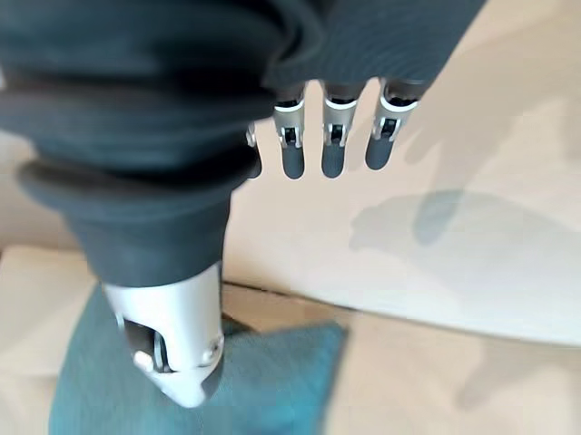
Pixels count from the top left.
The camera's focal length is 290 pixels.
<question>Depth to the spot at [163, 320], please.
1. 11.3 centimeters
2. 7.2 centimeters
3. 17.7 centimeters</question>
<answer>2.</answer>
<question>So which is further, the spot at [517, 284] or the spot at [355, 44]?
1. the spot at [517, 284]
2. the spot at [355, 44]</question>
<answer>1.</answer>
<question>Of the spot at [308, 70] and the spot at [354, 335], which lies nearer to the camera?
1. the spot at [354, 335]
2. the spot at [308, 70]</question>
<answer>2.</answer>
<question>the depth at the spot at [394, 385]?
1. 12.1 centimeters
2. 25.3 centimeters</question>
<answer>2.</answer>
